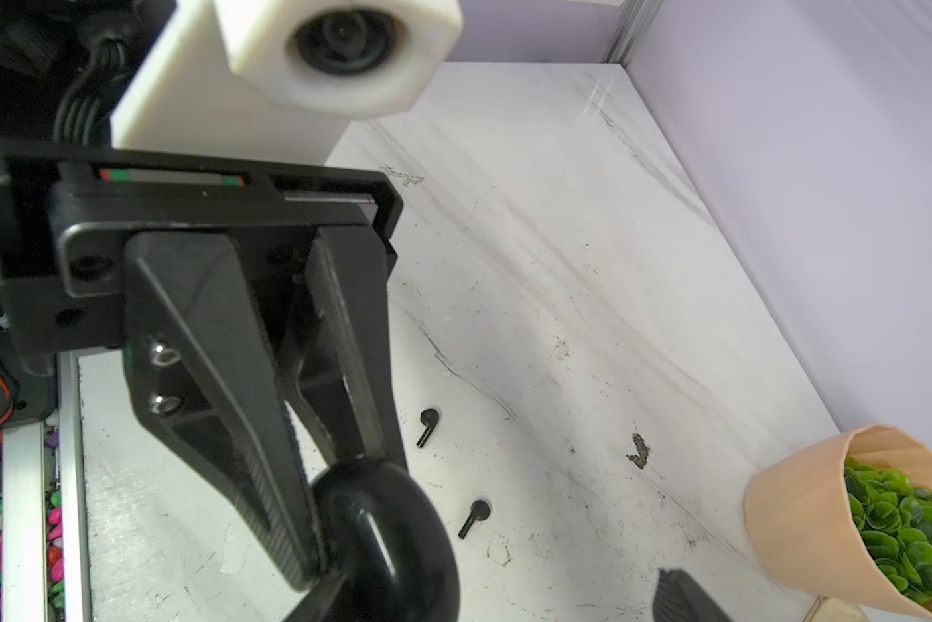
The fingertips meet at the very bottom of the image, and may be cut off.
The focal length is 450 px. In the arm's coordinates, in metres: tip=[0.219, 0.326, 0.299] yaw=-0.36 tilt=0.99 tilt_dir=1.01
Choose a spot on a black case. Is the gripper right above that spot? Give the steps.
Black case: pixel (395, 569)
Where the gripper would land: (385, 596)
Gap right in the image: about -0.021 m (as if seen from straight overhead; perspective puts the point's pixel right of the landing spot)
Gap up in the image: about 0.005 m
Image right, in the arm's axes = (cos(yaw), sin(yaw)) = (cos(-0.36), sin(-0.36)) = (0.936, -0.352)
Image up, in the arm's axes = (-sin(yaw), cos(yaw)) = (0.352, 0.936)
Move = gap right * image right + gap up * image up = -0.021 * (0.936, -0.352) + 0.005 * (0.352, 0.936) = (-0.018, 0.012) m
Goal = tip + move = (0.219, 0.326) + (-0.018, 0.012) = (0.201, 0.338) m
Distance to move = sqrt((-0.018)^2 + 0.012^2) = 0.022 m
Lined up (within 0.02 m)? 0.022 >= 0.02, so no
